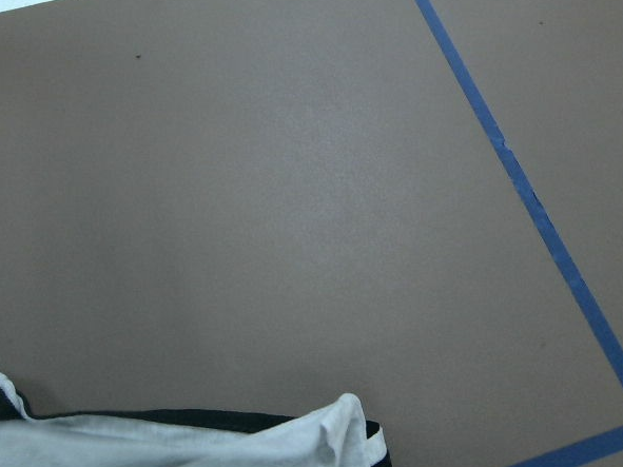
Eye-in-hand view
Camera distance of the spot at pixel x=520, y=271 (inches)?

10.9 inches

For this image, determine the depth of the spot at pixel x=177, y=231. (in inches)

11.5 inches

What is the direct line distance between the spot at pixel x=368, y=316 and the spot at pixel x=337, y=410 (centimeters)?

5.2 centimeters

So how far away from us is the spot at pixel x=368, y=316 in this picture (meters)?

0.268 meters

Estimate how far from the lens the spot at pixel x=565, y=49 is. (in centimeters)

34.5 centimeters

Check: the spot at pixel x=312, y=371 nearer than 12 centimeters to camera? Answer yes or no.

no

